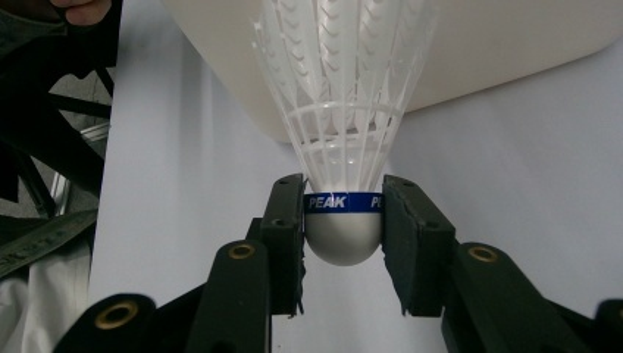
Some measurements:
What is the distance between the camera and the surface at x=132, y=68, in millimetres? About 325 mm from the camera.
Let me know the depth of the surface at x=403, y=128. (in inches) The depth is 8.4 in.
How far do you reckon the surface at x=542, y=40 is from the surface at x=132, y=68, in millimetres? Estimated: 346 mm.
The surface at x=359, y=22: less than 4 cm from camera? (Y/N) N
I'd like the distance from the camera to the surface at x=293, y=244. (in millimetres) 72 mm, roughly.
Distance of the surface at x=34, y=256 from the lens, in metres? I'd say 0.333 m.
